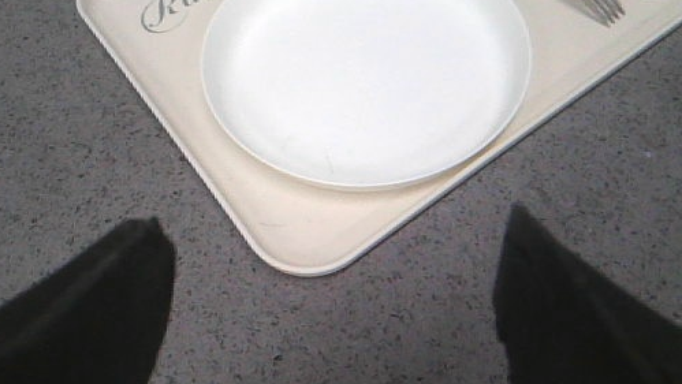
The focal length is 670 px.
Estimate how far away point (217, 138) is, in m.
0.367
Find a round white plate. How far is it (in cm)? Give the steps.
Location: (368, 60)
Edge pixels: (202, 64), (529, 64)
Apparent size = 529 - 202 = 327 px
Real size ≈ 18.1 cm
Depth = focal length · real size / apparent size = 670 · 18.1 / 327 = 37.1 cm
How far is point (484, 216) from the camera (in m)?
0.332
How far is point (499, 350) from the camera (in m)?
0.292
